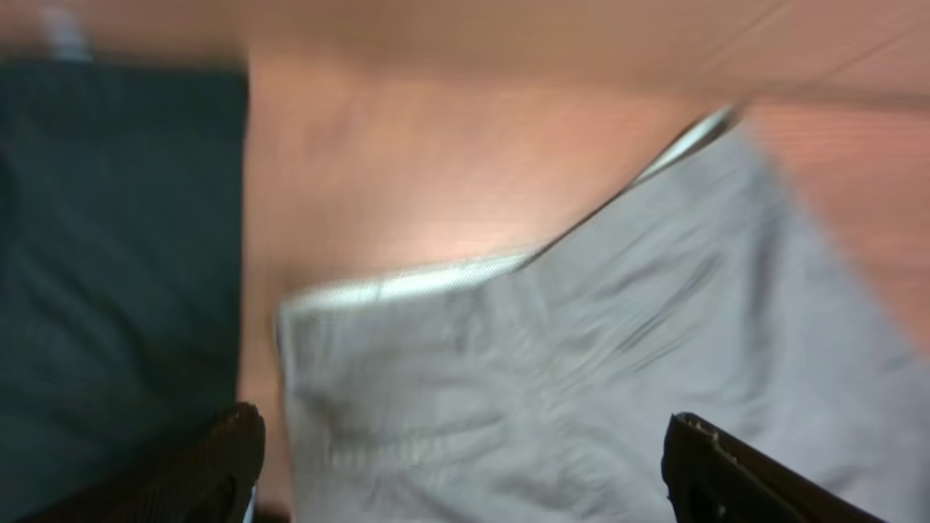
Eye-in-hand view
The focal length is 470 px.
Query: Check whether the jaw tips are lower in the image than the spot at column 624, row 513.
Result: No.
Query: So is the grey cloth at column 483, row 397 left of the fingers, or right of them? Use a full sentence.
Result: To reach the grey cloth at column 483, row 397, the hand has to go right.
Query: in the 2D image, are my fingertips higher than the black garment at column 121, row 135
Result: No.
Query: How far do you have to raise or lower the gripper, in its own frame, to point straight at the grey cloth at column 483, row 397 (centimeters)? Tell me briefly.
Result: Move 18.2 cm down.
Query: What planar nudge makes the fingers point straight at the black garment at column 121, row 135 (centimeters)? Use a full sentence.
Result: Along its own axes, the gripper should go toward the black garment at column 121, row 135 by 23.9 cm left and 0.9 cm up.
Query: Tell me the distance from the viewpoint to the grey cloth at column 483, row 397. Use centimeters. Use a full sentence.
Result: The camera's distance to the grey cloth at column 483, row 397 comes out to 36.6 cm.
